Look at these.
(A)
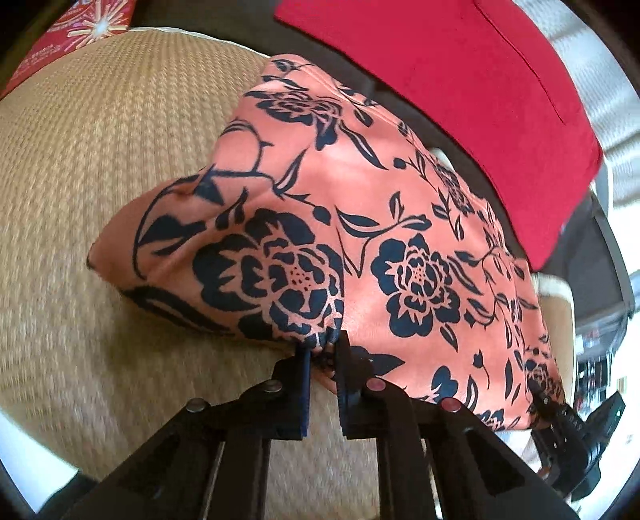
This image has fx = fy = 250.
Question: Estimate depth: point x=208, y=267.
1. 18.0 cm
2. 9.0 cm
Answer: 2

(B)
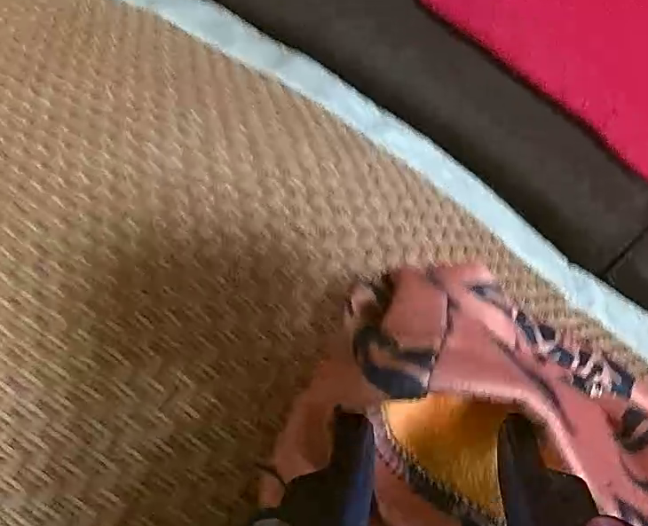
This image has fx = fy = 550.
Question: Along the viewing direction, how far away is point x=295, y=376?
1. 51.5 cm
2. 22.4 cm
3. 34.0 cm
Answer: 2

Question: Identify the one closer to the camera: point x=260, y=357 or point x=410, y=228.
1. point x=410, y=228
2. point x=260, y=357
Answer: 2

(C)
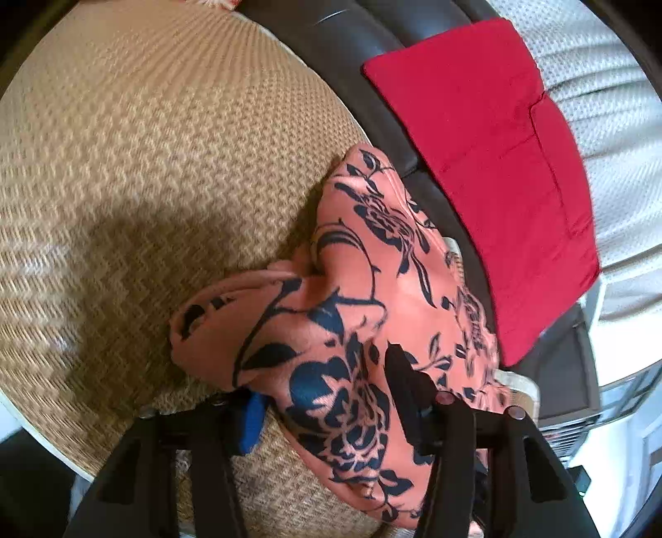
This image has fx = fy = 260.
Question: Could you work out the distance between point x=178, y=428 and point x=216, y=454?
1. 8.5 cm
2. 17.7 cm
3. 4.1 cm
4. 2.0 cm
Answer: 4

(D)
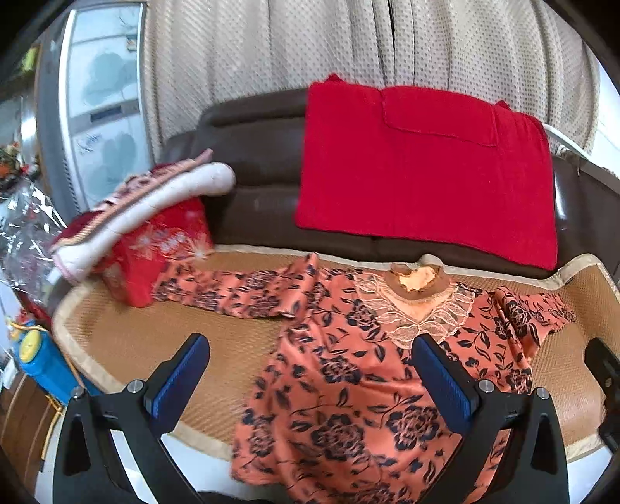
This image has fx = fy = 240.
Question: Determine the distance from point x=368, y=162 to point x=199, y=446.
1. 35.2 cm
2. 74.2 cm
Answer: 2

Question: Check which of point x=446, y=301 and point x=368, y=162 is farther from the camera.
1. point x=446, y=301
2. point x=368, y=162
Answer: 2

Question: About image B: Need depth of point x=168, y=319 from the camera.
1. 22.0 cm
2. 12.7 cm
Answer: 1

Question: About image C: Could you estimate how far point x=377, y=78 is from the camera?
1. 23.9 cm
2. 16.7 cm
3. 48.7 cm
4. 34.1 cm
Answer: 4

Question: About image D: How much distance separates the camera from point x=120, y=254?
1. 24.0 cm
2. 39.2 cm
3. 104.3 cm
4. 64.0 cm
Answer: 2

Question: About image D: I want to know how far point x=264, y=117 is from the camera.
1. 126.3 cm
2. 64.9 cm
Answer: 2

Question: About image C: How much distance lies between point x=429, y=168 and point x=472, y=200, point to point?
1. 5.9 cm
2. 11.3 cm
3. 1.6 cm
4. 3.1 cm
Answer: 2

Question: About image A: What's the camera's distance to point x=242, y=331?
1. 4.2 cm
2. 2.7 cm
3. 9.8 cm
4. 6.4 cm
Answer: 3

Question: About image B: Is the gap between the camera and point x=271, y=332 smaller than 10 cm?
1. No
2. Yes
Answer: 1

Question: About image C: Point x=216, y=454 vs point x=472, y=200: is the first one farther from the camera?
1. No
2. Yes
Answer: 1

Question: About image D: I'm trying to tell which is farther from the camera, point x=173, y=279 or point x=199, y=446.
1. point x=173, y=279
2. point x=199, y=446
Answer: 1

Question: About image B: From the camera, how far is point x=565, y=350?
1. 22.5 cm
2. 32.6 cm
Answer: 1

